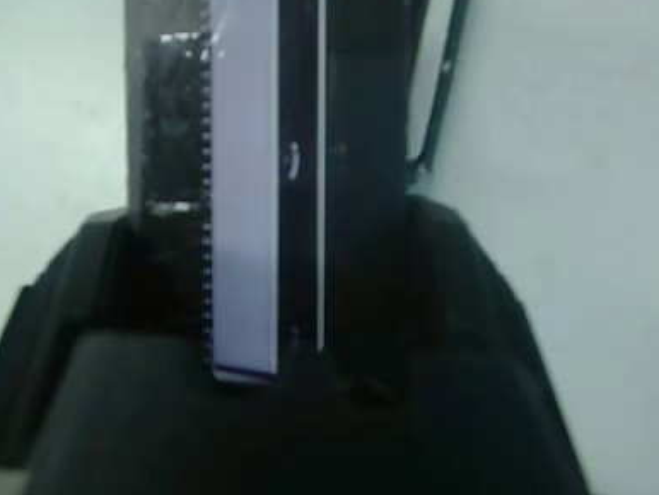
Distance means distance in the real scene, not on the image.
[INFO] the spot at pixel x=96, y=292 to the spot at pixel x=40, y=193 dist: 11.0 cm.
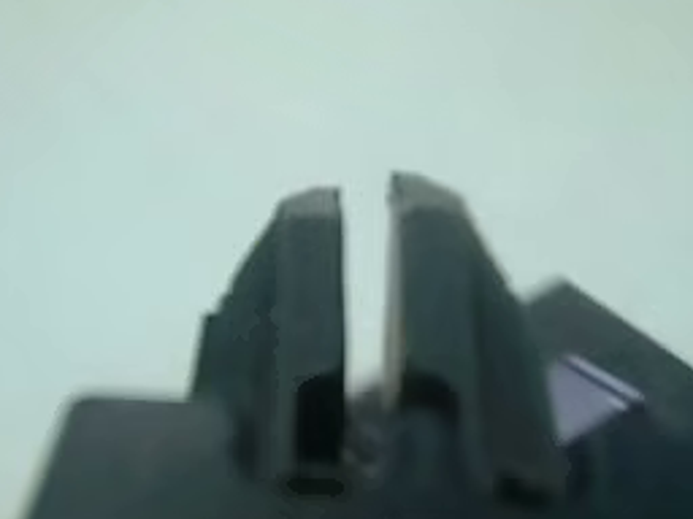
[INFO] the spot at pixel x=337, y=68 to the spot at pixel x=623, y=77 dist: 10.4 cm.
